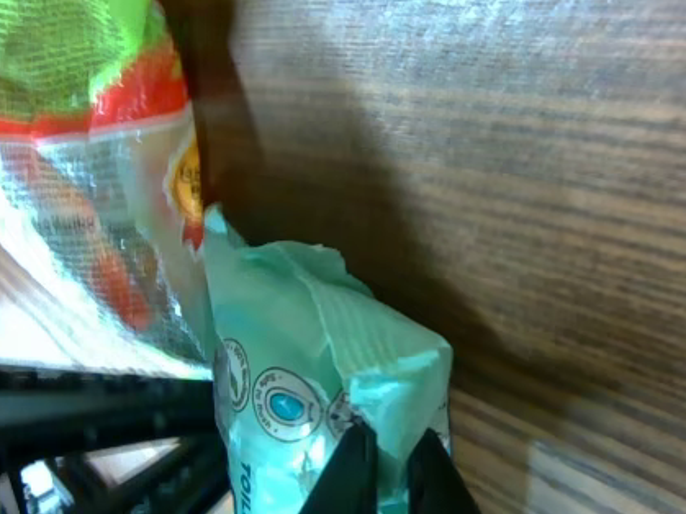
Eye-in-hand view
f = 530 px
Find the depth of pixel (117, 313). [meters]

0.128 meters

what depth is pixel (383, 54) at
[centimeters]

8.7 centimeters

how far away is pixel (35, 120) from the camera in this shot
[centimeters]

11.7 centimeters

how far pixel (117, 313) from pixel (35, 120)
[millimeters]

45 millimeters

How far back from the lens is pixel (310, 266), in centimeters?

10.4 centimeters

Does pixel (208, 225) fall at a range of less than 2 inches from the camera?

No

